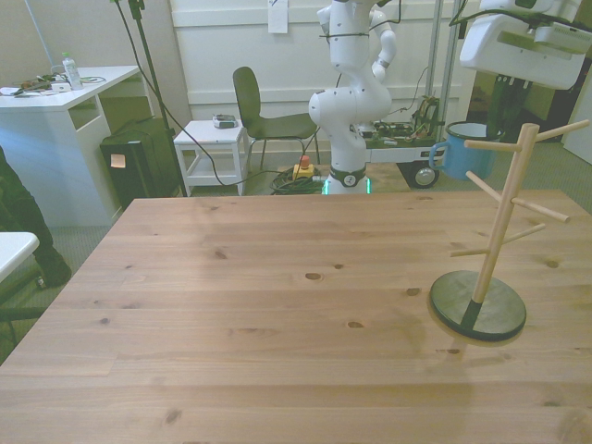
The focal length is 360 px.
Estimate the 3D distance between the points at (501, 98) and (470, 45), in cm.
10.0
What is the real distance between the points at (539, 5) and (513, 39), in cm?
4.7
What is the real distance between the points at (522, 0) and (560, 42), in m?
0.107
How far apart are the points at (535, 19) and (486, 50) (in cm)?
8.1
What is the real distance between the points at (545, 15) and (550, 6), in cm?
1.1
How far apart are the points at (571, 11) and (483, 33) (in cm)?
11.9
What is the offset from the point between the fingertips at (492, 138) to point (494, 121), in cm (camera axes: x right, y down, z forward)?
-0.7, -2.3, -1.8
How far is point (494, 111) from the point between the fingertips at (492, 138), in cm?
4.4
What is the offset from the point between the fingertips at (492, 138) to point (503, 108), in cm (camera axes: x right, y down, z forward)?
0.1, -4.0, -3.0
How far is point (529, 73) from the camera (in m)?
0.548
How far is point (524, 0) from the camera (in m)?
0.488
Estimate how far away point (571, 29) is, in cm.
54.8
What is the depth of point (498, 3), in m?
0.502
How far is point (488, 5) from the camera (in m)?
0.518
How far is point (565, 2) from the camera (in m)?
0.489
